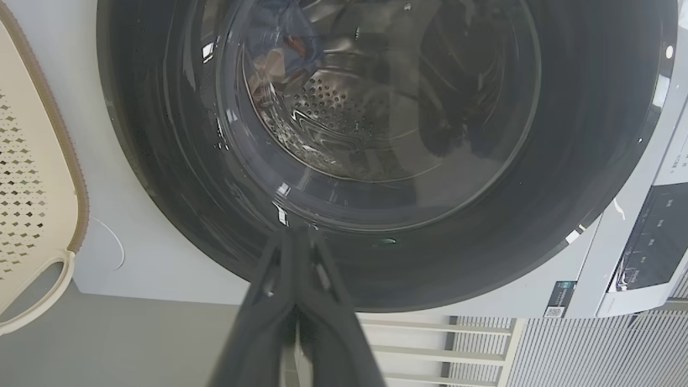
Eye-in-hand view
Q1. What's the distance from my viewpoint to the spot at pixel x=108, y=175? Answer in cm. A rough figure will do.
A1. Its depth is about 44 centimetres.

Q2. how far apart the spot at pixel x=417, y=65 and the spot at pixel x=233, y=148
Answer in cm. A rough figure will do.
A2. About 20 centimetres.

Q3. how far away is the spot at pixel x=174, y=156 from the camera in this shot
Answer in cm. A rough figure will do.
A3. The depth is 37 centimetres.

